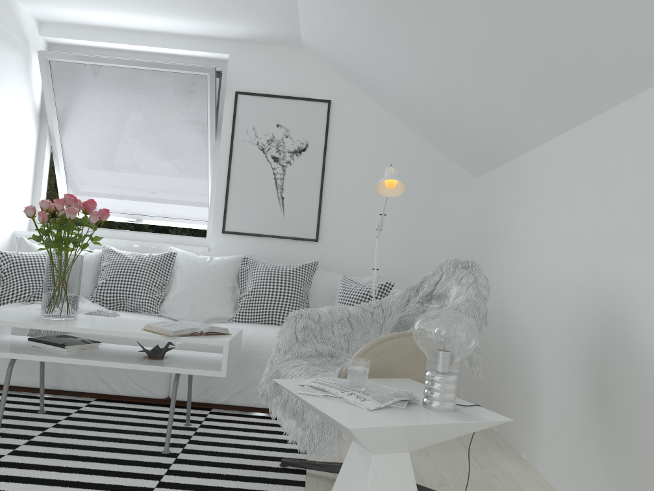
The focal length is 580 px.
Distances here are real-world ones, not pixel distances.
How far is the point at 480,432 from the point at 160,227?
21.3 feet

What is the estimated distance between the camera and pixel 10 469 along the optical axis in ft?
7.20

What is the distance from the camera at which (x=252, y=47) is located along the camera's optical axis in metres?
4.35

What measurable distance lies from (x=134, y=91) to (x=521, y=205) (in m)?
2.92

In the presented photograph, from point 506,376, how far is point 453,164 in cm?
172

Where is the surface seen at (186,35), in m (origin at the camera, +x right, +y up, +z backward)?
(-1.06, 1.57, -4.32)

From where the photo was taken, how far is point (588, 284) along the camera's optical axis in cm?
239

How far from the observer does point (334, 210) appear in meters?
4.33

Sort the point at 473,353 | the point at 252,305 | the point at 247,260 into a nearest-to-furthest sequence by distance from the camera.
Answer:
the point at 473,353 < the point at 252,305 < the point at 247,260

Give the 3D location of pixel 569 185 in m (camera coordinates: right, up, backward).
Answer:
(1.13, 0.28, -2.68)

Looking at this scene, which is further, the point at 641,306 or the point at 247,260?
the point at 247,260

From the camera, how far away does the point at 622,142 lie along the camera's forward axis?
2.22m

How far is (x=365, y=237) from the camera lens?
4.33 meters

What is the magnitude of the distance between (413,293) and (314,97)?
7.28 feet

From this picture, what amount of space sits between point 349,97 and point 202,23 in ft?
3.87

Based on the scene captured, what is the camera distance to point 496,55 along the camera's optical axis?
8.43 ft

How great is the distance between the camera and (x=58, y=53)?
13.8 ft

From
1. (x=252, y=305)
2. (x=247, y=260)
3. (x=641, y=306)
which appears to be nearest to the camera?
(x=641, y=306)

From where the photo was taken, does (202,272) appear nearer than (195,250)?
Yes

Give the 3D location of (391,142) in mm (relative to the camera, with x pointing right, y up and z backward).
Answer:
(490, 779, -4345)

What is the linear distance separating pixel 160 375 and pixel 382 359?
167cm

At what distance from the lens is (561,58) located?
2263mm
